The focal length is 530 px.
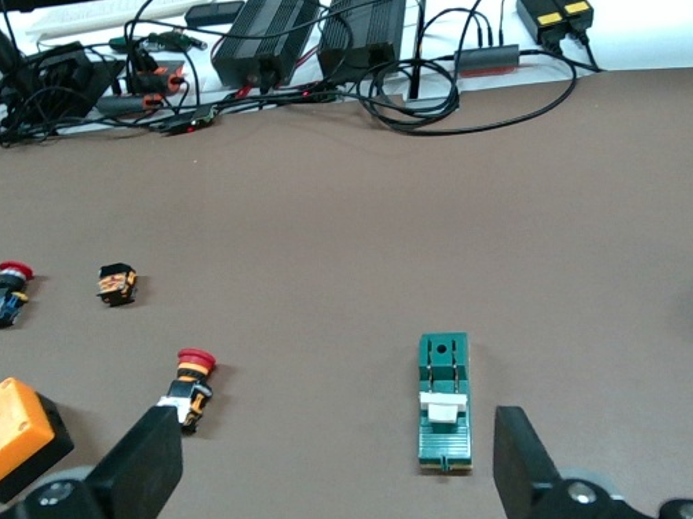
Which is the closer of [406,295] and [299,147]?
[406,295]

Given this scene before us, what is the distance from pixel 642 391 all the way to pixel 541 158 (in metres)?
0.307

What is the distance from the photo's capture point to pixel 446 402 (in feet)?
1.436

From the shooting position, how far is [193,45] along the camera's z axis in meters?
1.018

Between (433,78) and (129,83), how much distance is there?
0.516m

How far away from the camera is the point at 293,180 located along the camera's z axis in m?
0.721

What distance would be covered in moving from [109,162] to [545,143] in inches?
25.58

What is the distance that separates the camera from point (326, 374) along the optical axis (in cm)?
53.7

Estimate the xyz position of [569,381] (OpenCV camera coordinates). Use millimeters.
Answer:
(202, 110, 471)

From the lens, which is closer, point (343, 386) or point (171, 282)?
point (343, 386)

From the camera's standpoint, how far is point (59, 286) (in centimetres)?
70.7

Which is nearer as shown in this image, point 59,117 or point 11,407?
point 11,407

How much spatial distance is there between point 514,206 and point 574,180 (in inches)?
3.09

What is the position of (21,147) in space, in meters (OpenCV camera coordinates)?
(-0.553, -0.192, 0.934)

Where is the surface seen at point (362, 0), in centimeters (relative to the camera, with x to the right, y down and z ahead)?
(2.7, -43.0, 86.8)

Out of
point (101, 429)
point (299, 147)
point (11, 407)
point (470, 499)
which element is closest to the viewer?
point (470, 499)

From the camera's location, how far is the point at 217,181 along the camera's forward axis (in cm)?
75.6

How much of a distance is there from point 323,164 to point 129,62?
43.6 cm

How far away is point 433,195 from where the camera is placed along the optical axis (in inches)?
25.40

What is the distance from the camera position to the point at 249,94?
0.872 meters

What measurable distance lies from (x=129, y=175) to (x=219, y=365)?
1.278ft

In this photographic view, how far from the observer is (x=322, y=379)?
53.4 centimetres

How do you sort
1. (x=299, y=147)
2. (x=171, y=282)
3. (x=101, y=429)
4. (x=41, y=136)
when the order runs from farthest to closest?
(x=41, y=136) > (x=299, y=147) > (x=171, y=282) > (x=101, y=429)
